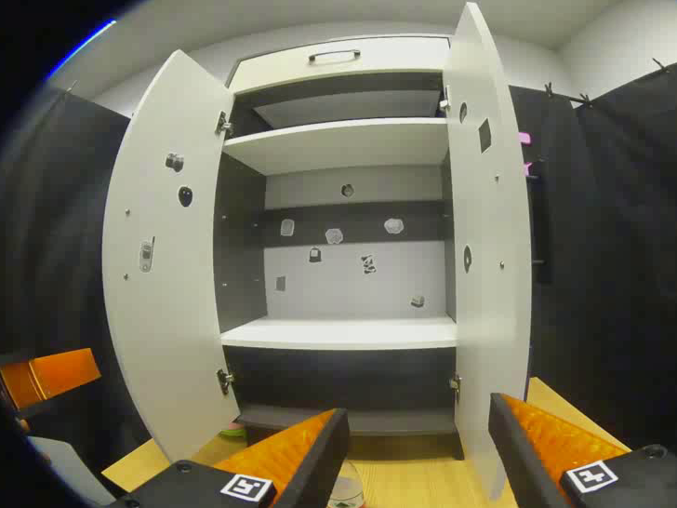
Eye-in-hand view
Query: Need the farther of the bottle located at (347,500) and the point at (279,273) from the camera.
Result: The point at (279,273) is the farther one.
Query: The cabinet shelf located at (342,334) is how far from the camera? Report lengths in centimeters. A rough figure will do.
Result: 56 centimeters.
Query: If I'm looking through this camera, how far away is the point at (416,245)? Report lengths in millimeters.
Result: Somewhere near 799 millimeters.
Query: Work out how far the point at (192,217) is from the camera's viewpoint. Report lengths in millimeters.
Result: Around 493 millimeters.
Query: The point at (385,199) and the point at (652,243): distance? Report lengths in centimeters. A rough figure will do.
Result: Around 92 centimeters, point to point.
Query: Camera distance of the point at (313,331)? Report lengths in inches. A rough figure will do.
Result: Somewhere near 24 inches.
